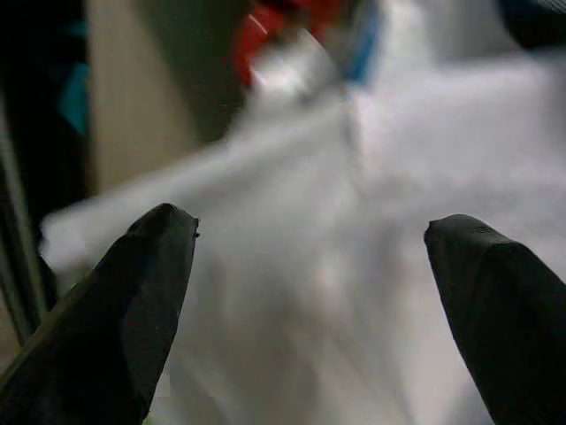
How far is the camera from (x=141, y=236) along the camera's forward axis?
7.5cm

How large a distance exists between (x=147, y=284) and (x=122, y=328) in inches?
0.42

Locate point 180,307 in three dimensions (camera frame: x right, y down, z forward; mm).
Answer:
(-26, 25, 90)

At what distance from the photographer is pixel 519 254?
0.224 ft

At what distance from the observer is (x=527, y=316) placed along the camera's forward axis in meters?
0.06

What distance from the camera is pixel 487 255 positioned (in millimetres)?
71

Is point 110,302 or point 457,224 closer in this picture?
point 110,302

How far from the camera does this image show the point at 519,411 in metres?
0.07

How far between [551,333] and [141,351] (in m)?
0.07

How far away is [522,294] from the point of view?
0.204 feet

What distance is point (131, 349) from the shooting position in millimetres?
61

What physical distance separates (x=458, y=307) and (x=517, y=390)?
0.071 feet

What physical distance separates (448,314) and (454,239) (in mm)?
20

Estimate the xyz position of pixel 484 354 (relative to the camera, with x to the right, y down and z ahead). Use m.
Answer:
(0.041, 0.030, 0.074)

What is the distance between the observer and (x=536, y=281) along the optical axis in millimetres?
63

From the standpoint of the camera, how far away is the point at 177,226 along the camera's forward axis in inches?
3.45

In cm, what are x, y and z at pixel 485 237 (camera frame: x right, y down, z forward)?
(4.3, 0.6, 7.7)
